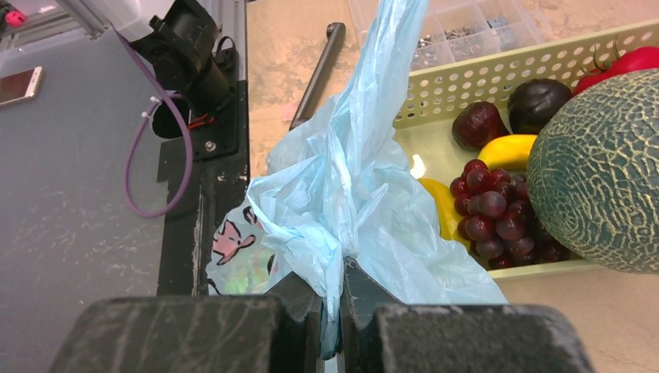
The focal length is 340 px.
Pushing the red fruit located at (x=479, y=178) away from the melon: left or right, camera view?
left
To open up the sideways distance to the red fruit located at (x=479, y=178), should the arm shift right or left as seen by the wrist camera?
left
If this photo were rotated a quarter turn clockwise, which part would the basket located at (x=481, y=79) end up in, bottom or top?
bottom
